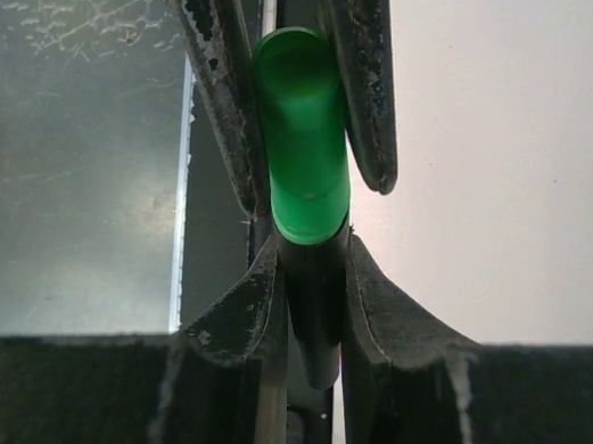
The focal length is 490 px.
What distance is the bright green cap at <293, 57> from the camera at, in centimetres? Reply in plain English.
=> Relative to the camera, the bright green cap at <293, 57> sits at a depth of 8.6 centimetres.
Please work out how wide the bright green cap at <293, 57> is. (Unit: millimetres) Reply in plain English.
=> The bright green cap at <293, 57> measures 15 millimetres across.
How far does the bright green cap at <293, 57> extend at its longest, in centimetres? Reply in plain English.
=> The true length of the bright green cap at <293, 57>, not its pixel size, is 4.3 centimetres.
